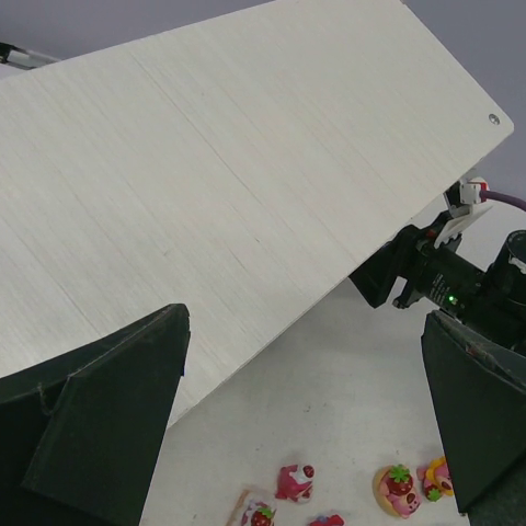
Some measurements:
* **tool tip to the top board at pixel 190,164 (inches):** 6
